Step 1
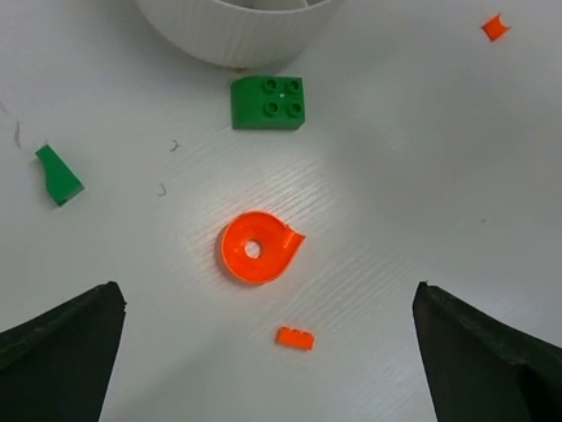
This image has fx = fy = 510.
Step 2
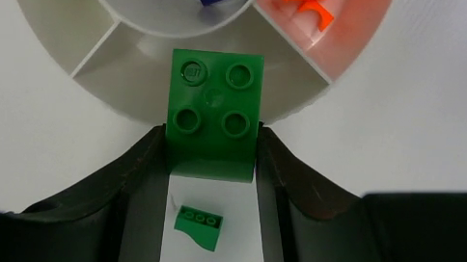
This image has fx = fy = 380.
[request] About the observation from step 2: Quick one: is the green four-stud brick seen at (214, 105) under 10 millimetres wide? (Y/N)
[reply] N
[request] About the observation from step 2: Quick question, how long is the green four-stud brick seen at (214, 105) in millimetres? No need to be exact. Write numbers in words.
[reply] Forty-six millimetres
